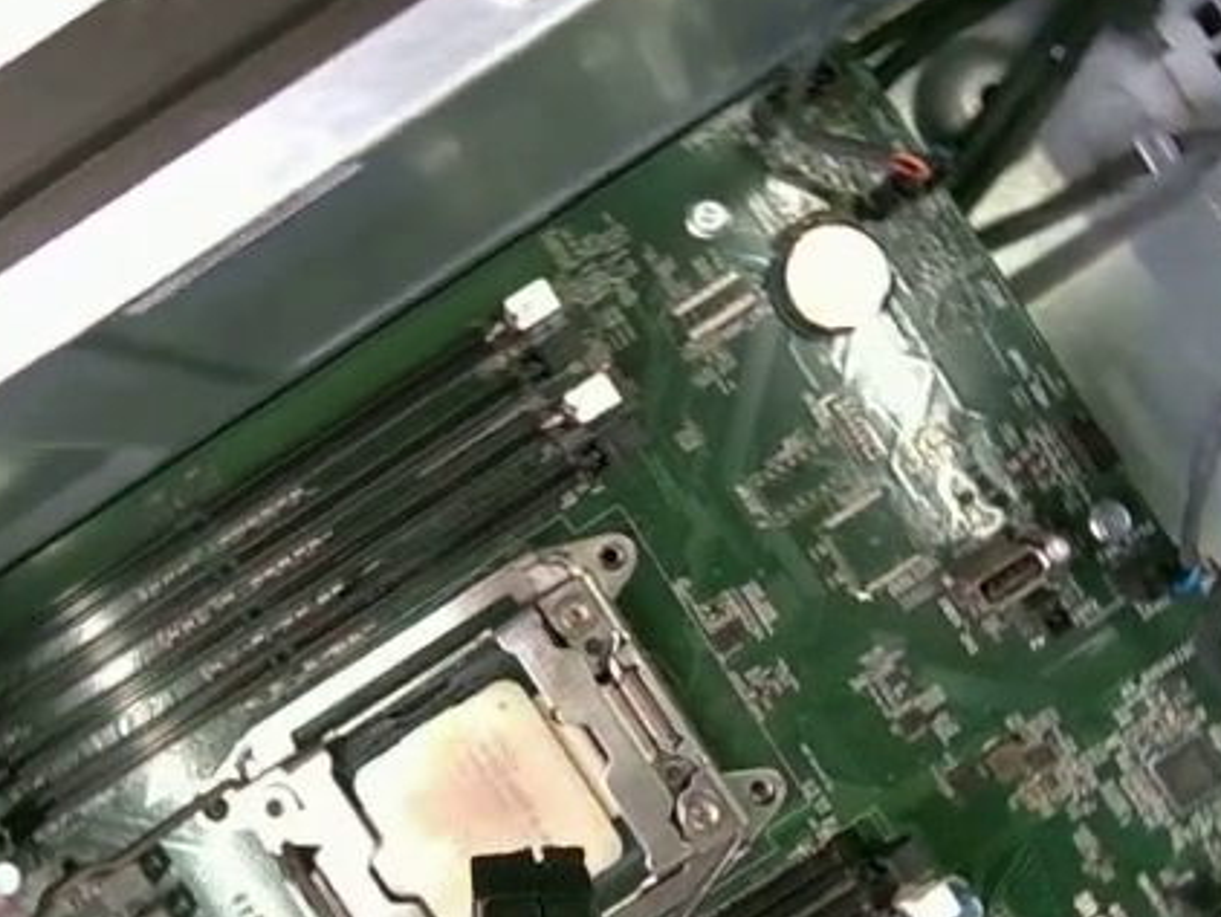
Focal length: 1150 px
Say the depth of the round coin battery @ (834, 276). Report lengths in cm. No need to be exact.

22 cm

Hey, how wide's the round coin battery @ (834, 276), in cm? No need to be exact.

2 cm

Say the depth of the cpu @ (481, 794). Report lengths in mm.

221 mm

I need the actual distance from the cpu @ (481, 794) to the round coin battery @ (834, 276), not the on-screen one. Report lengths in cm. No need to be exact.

12 cm

